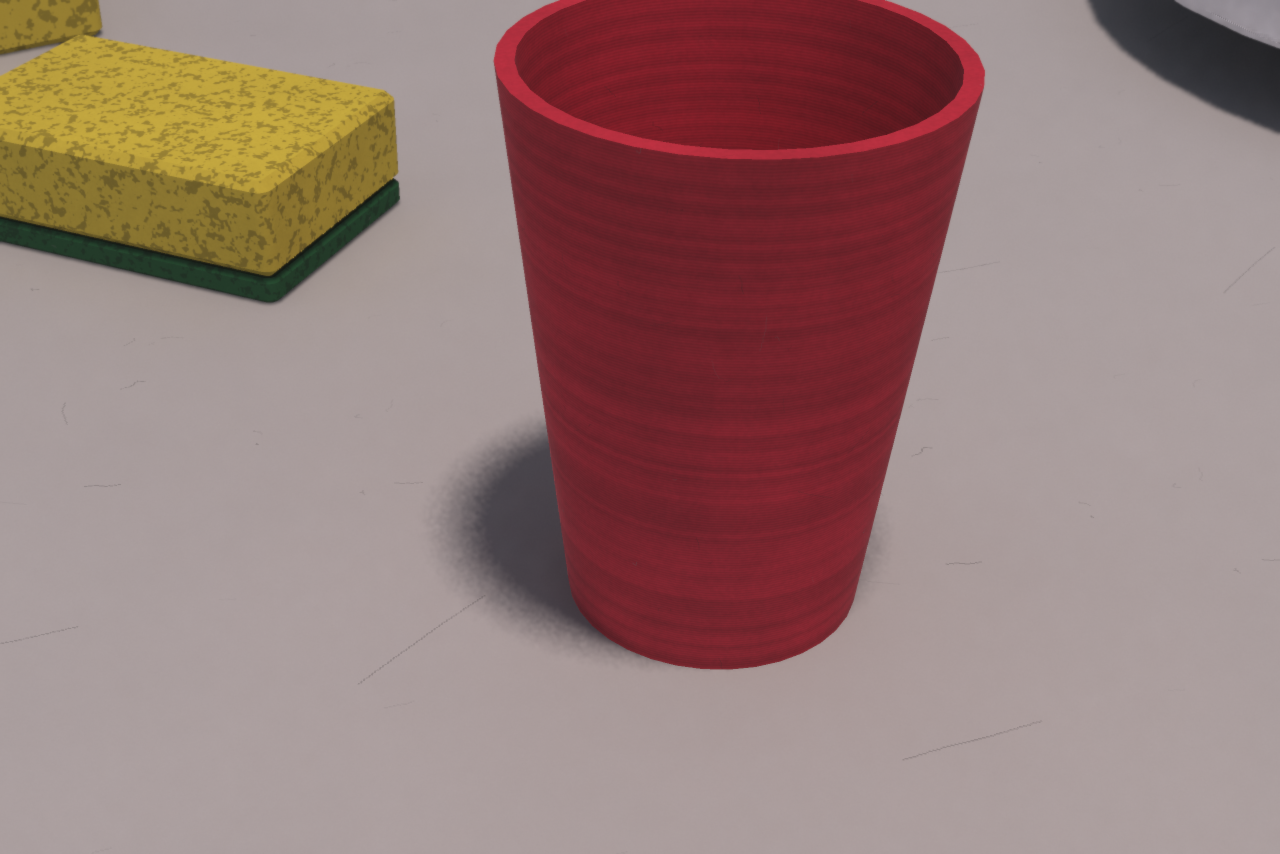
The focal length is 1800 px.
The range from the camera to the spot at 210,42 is 52.2 cm.
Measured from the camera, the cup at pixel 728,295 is 24.6 cm away.
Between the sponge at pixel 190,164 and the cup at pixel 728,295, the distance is 17.9 cm.
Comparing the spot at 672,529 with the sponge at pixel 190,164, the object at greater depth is the sponge at pixel 190,164.
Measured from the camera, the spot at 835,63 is 29.0 cm away.
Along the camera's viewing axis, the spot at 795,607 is 28.8 cm out.
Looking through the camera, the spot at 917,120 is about 27.9 cm away.
